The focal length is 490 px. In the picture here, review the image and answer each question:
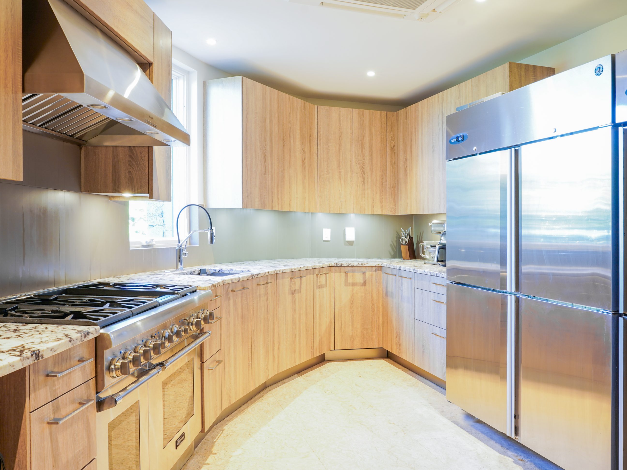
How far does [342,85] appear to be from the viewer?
454 centimetres

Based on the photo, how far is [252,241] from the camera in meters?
4.46

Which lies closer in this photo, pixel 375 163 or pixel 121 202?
pixel 121 202

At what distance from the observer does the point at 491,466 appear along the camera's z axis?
2.51m

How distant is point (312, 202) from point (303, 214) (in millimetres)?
391

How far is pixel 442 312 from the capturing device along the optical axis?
3.60 meters

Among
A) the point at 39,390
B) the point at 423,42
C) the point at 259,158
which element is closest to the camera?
the point at 39,390

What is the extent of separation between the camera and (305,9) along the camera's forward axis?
9.40 feet

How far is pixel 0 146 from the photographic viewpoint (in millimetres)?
1553

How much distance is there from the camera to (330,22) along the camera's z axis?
9.99ft

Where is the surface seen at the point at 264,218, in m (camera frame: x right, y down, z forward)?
(-0.45, -0.16, 4.58)

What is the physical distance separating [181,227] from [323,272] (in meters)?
1.27

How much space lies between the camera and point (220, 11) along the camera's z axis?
2949 mm

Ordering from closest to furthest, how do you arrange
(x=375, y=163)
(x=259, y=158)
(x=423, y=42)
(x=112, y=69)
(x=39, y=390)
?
(x=39, y=390)
(x=112, y=69)
(x=423, y=42)
(x=259, y=158)
(x=375, y=163)

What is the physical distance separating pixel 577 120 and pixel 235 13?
208cm

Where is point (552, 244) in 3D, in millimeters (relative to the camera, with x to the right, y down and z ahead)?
(1170, 44, 2309)

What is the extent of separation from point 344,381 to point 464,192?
1.83 m

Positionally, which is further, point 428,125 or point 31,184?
point 428,125

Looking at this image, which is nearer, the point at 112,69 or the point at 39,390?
the point at 39,390

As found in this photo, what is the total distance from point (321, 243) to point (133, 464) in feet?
10.8

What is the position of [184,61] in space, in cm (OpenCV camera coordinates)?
(-97, -132, 368)

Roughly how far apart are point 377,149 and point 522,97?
2370 mm

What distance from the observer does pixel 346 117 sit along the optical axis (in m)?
4.69
